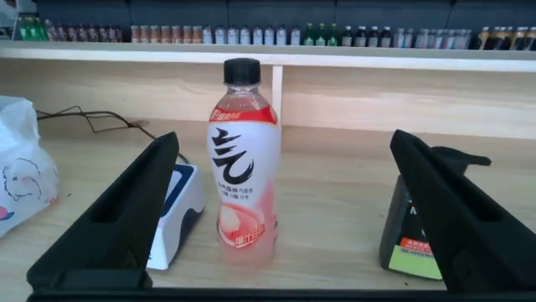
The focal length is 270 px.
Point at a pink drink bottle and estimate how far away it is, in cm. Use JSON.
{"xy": [244, 168], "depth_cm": 23.0}
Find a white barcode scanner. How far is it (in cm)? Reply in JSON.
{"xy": [176, 213], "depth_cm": 29.6}
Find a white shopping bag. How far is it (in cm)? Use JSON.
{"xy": [21, 168], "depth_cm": 35.8}
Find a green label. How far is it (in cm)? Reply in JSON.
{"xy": [412, 262], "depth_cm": 27.3}
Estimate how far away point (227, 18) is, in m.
2.111
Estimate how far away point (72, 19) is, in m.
2.030
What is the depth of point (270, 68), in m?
0.574
